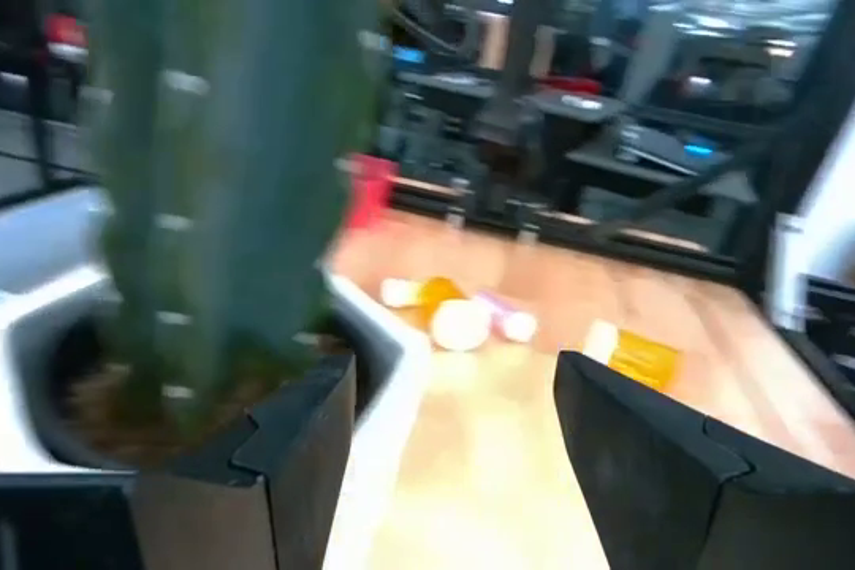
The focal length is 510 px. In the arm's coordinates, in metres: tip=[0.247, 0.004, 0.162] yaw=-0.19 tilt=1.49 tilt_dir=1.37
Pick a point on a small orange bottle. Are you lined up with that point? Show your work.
Small orange bottle: pixel (456, 319)
Spot straight below the gripper: below the image
Offset right in the image ~ 0.057 m
Offset up in the image ~ 0.304 m
Image right, in the arm's axes = (cos(yaw), sin(yaw)) = (cos(-0.19), sin(-0.19)) = (0.982, -0.189)
Image up, in the arm's axes = (-sin(yaw), cos(yaw)) = (0.189, 0.982)
Move = offset right * image right + offset up * image up = 0.057 * (0.982, -0.189) + 0.304 * (0.189, 0.982) = (0.113, 0.288) m
Target = tip + move = (0.247, 0.004) + (0.113, 0.288) = (0.360, 0.292) m
Length of the move = sqrt(0.113**2 + 0.288**2) = 0.309 m
Lined up (within 0.02 m)? 0.309 >= 0.02, so no
